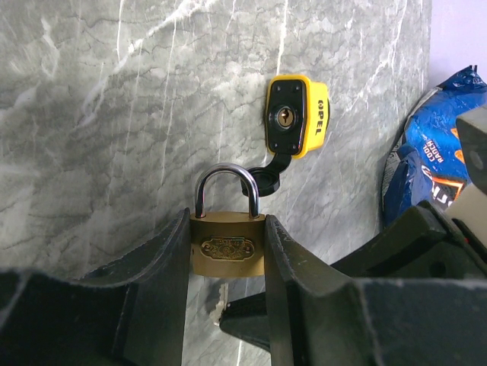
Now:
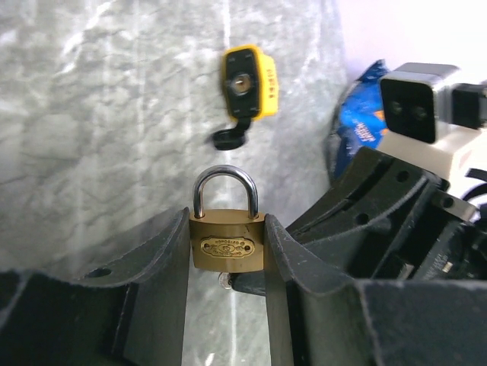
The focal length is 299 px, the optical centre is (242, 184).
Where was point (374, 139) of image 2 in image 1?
[443, 159]
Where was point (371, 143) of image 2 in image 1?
[438, 165]
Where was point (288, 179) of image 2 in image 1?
[327, 207]
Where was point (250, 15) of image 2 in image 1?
[313, 25]
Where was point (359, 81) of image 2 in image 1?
[439, 88]
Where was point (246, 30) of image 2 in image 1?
[306, 43]
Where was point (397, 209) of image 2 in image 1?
hidden
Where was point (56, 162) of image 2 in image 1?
[66, 220]
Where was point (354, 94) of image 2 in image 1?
[430, 105]
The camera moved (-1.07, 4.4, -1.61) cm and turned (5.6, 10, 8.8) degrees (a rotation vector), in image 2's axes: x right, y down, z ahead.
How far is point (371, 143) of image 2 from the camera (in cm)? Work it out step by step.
Same point in image 1: (438, 165)
Lens distortion: small
Corrected for the turn = (438, 165) rotated by (-5.6, -10, -8.8) degrees = (367, 171)
Disparity in y = 171 − 143 = 28 px
Pixels from centre = 171 − 184 = -13 px
Depth = (focal length × move down − pixels from centre × move ahead) ÷ disparity = (299 × 4.4 − (-13) × (-1.61)) ÷ 28 = (1315.6 − 20.93) ÷ 28 = 1294.67 ÷ 28 = 46.2 cm
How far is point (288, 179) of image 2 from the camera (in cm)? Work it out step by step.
Same point in image 1: (327, 207)
Lens distortion: small
Corrected for the turn = (327, 207) rotated by (-5.6, -10, -8.8) degrees = (278, 226)
Disparity in y = 226 − 179 = 47 px
Pixels from centre = 226 − 184 = 42 px
Depth = (focal length × move down − pixels from centre × move ahead) ÷ disparity = (299 × 4.4 − 42 × (-1.61)) ÷ 47 = (1315.6 − (-67.62)) ÷ 47 = 1383.22 ÷ 47 = 29.4 cm
